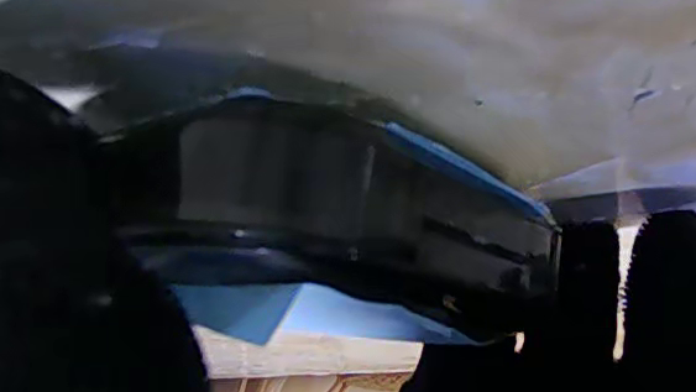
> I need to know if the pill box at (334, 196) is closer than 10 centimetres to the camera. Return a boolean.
true
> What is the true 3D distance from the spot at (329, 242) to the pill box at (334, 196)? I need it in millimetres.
6 millimetres
